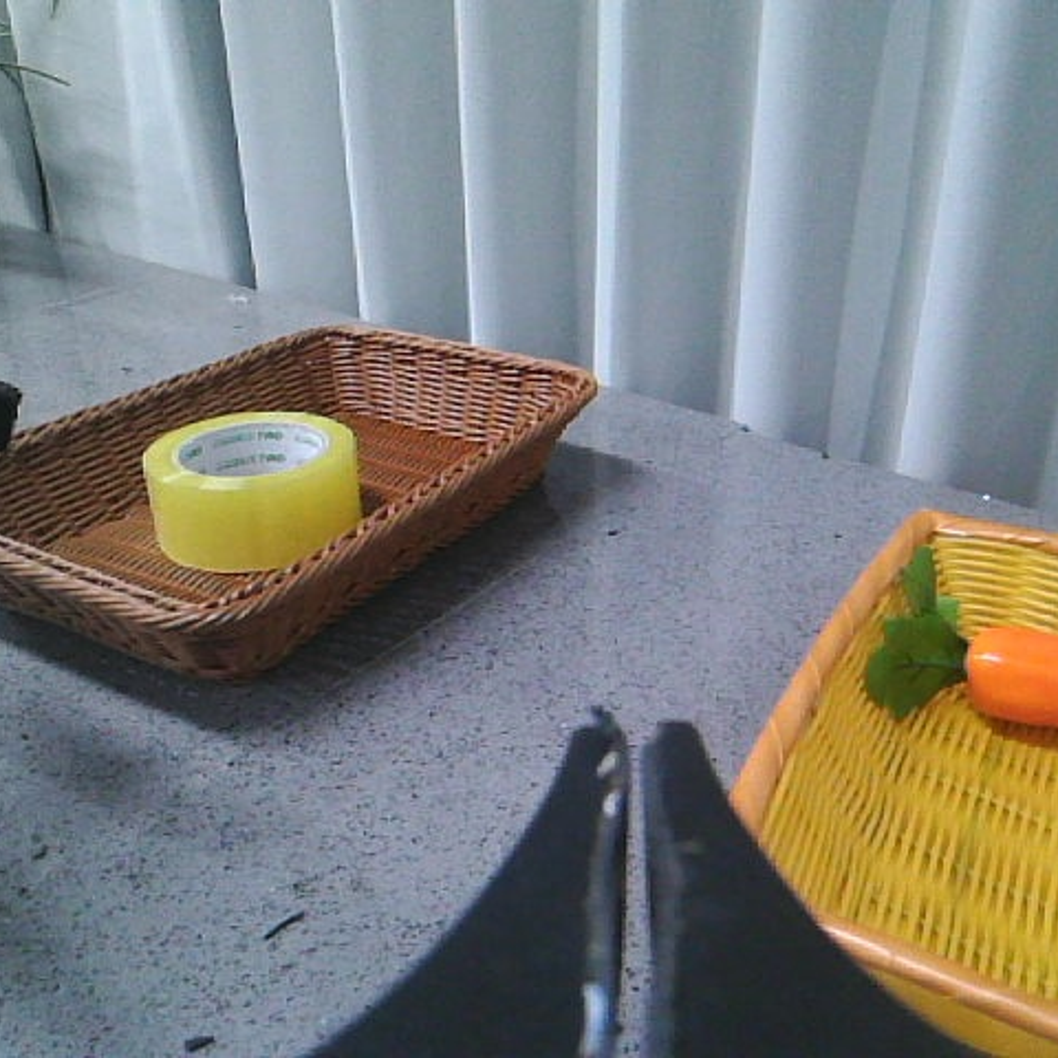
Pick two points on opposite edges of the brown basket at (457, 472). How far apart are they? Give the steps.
Actual span ≈ 34.1 cm
Edges: (3, 601), (596, 387)
Apparent span = √((596 − 3)² + (601 − 387)²) = 630 px
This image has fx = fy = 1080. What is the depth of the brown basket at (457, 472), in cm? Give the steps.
Depth = focal length × actual span / apparent span = 1080 × 34.1 / 630 = 58.5 cm
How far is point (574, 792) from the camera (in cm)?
9.5
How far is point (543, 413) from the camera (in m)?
0.634
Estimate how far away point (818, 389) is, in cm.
79.1
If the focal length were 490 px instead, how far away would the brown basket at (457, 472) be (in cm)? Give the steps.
Depth = focal length × actual span / apparent span = 490 × 34.1 / 630 = 26.5 cm
